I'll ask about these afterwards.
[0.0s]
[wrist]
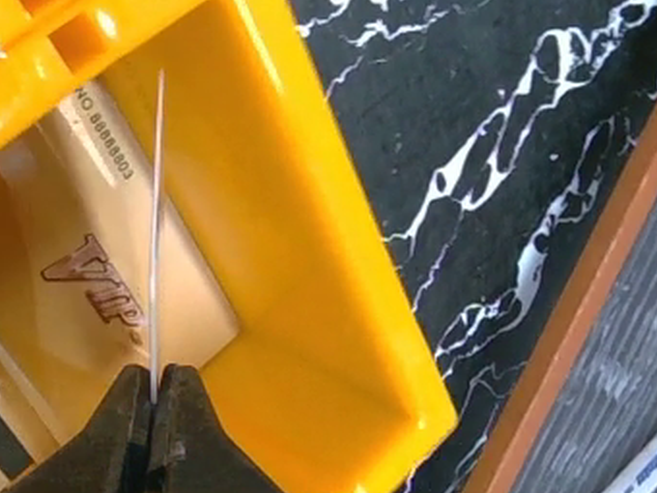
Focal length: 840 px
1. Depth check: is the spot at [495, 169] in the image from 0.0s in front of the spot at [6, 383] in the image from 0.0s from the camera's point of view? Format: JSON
{"value": false}
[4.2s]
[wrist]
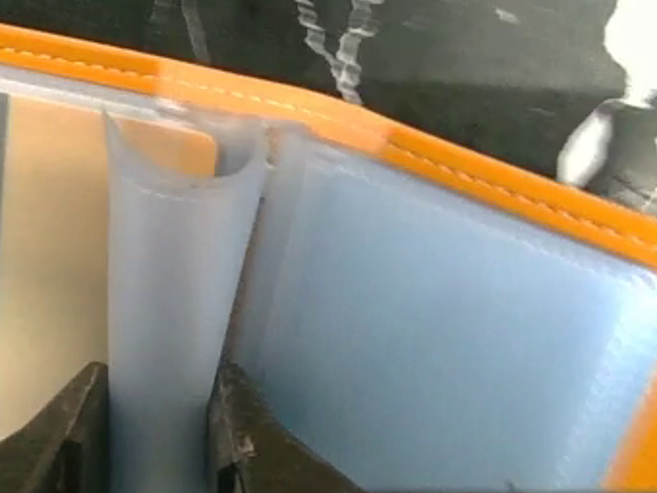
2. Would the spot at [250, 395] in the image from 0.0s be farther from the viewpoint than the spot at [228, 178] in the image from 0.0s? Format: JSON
{"value": true}
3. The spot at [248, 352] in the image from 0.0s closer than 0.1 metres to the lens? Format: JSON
{"value": false}
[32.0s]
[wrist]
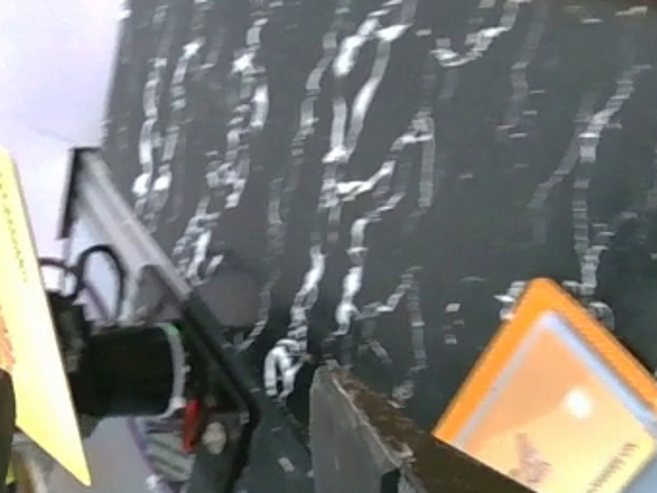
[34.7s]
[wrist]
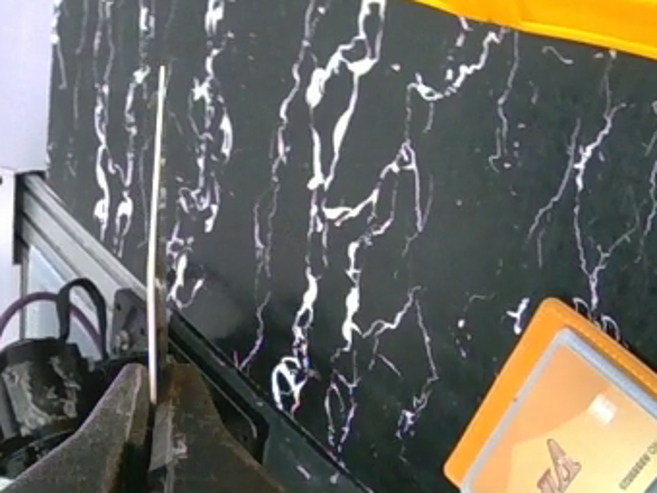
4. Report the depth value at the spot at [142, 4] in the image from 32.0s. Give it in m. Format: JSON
{"value_m": 0.669}
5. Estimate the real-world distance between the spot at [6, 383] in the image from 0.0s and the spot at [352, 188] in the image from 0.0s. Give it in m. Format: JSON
{"value_m": 0.098}
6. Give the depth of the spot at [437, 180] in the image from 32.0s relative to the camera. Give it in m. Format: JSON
{"value_m": 0.361}
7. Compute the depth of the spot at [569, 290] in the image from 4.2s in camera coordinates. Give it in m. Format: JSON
{"value_m": 0.148}
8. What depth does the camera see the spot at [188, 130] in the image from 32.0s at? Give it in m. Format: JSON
{"value_m": 0.584}
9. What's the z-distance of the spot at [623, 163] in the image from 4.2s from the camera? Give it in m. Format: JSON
{"value_m": 0.142}
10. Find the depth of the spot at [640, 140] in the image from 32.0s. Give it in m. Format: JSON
{"value_m": 0.283}
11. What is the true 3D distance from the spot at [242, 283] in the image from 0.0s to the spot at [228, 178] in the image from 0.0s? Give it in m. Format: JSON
{"value_m": 0.042}
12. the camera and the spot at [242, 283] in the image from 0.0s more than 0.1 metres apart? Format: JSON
{"value": true}
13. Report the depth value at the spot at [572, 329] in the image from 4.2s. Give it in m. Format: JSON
{"value_m": 0.150}
